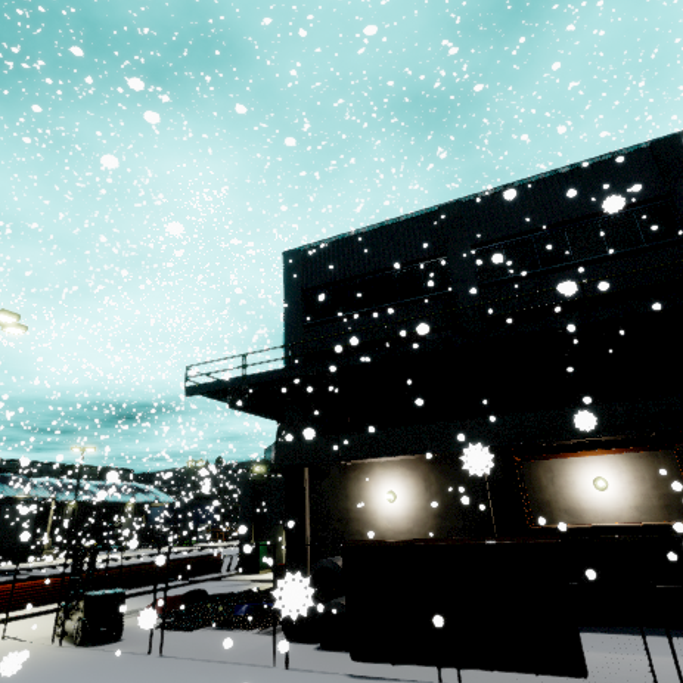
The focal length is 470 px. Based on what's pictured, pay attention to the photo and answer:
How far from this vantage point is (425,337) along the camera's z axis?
19440mm

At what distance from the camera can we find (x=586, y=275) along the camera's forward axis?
17.5 m

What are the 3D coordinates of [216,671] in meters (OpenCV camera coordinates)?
(-2.42, 6.24, 9.52)

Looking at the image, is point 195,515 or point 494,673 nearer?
point 494,673

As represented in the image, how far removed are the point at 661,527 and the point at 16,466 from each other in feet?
221

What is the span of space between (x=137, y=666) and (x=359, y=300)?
15.0 metres

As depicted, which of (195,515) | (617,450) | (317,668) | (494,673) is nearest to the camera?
(494,673)

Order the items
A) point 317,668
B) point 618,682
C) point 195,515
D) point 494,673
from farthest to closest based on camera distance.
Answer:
point 195,515 > point 317,668 > point 494,673 > point 618,682

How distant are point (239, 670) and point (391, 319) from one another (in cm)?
1360

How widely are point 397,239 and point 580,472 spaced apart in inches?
453

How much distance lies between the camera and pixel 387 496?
58.8 feet

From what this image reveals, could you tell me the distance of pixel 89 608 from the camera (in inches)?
498

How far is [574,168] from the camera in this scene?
61.6ft

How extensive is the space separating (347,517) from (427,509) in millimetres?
3131

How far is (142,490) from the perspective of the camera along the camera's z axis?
69435mm

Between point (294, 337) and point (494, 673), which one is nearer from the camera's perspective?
point (494, 673)

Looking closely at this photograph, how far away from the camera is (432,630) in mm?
8748

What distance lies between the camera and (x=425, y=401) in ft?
56.5

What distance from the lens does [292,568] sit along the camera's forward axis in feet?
61.9

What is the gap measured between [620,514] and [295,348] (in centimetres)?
1328

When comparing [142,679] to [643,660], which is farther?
[643,660]

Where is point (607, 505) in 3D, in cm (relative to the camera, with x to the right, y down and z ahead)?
(817, 496, 1550)

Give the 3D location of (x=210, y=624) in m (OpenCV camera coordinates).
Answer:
(-3.77, 7.95, 14.02)
